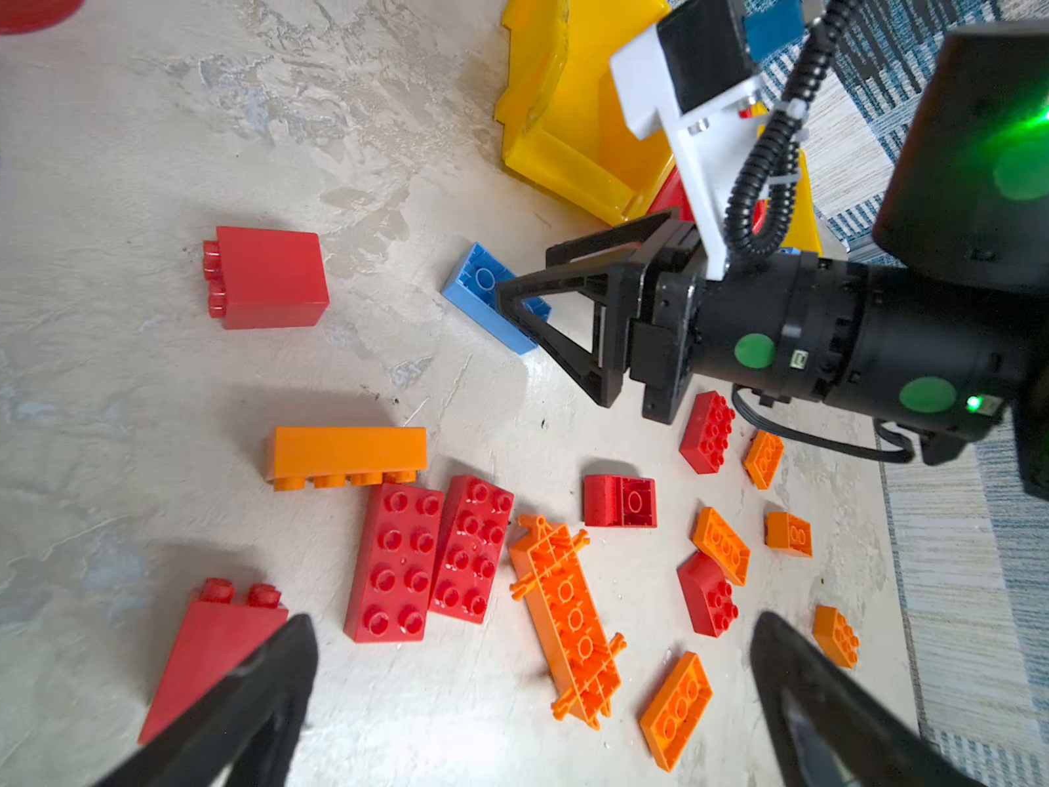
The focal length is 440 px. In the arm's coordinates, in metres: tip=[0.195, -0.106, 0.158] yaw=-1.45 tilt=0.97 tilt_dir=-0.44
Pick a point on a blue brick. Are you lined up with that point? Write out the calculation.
Blue brick: at (472, 282)
Where the gripper would land, going straight down: (352, 578)
Gap right in the picture ~ 0.050 m
Gap up in the picture ~ 0.152 m
Picture right, in the arm's axes = (cos(yaw), sin(yaw)) = (cos(-1.45), sin(-1.45)) = (0.121, -0.993)
Picture up, in the arm's axes = (-sin(yaw), cos(yaw)) = (0.993, 0.121)
Move = gap right * picture right + gap up * picture up = 0.050 * (0.121, -0.993) + 0.152 * (0.993, 0.121) = (0.157, -0.031) m
New position = tip + move = (0.195, -0.106) + (0.157, -0.031) = (0.352, -0.137) m
Distance to move = sqrt(0.157**2 + (-0.031)**2) = 0.160 m
Lined up (within 0.02 m)? 0.160 >= 0.02, so no
